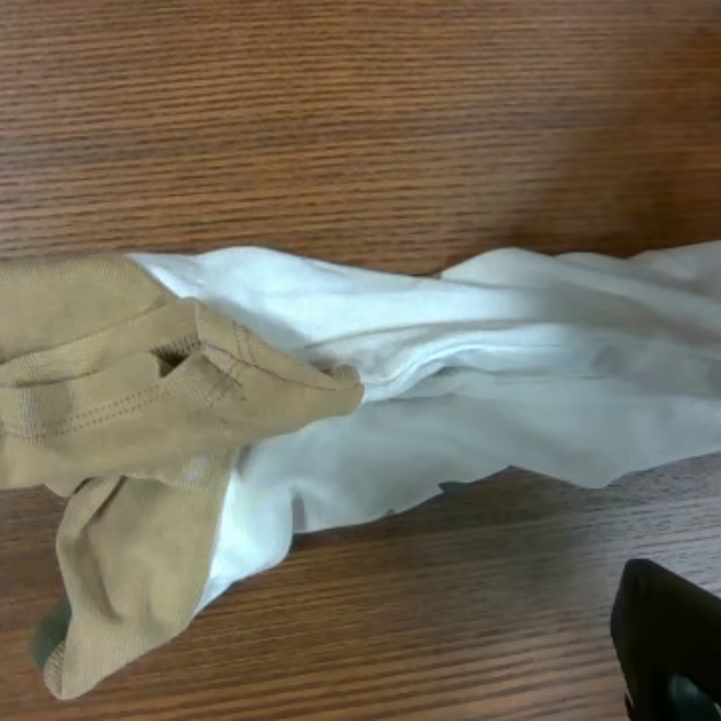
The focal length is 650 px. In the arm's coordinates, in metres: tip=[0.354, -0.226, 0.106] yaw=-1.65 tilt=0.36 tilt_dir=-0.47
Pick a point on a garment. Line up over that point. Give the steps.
Garment: pixel (577, 367)
Spot straight below the gripper: (256, 437)
Gap right in the image ~ 0.106 m
Gap up in the image ~ 0.017 m
Image right, in the arm's axes = (cos(yaw), sin(yaw)) = (cos(-1.65), sin(-1.65)) = (-0.079, -0.997)
Image up, in the arm's axes = (-sin(yaw), cos(yaw)) = (0.997, -0.079)
Move = gap right * image right + gap up * image up = 0.106 * (-0.079, -0.997) + 0.017 * (0.997, -0.079) = (0.009, -0.107) m
Target = tip + move = (0.354, -0.226) + (0.009, -0.107) = (0.363, -0.333) m
Length of the move = sqrt(0.009**2 + (-0.107)**2) = 0.107 m
Already lined up (within 0.02 m)? 0.107 >= 0.02, so no
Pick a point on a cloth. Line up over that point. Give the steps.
Cloth: pixel (125, 389)
Spot straight below the gripper: (256, 437)
Gap right in the image ~ -0.036 m
Gap up in the image ~ 0.014 m
Image right, in the arm's axes = (cos(yaw), sin(yaw)) = (cos(-1.65), sin(-1.65)) = (-0.079, -0.997)
Image up, in the arm's axes = (-sin(yaw), cos(yaw)) = (0.997, -0.079)
Move = gap right * image right + gap up * image up = -0.036 * (-0.079, -0.997) + 0.014 * (0.997, -0.079) = (0.017, 0.035) m
Target = tip + move = (0.354, -0.226) + (0.017, 0.035) = (0.371, -0.191) m
Length of the move = sqrt(0.017**2 + 0.035**2) = 0.039 m
Already lined up (within 0.02 m)? 0.039 >= 0.02, so no
